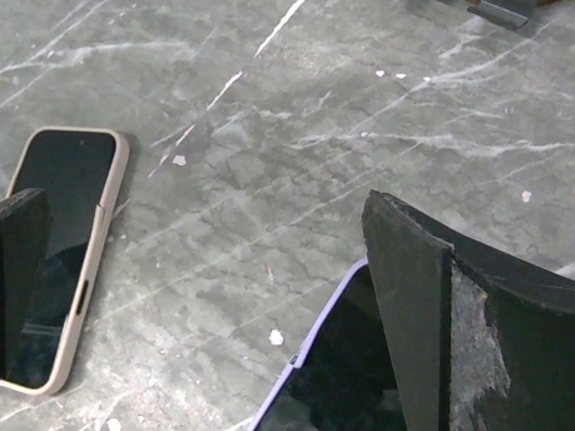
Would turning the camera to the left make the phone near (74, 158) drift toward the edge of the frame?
No
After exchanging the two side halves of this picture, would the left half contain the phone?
No
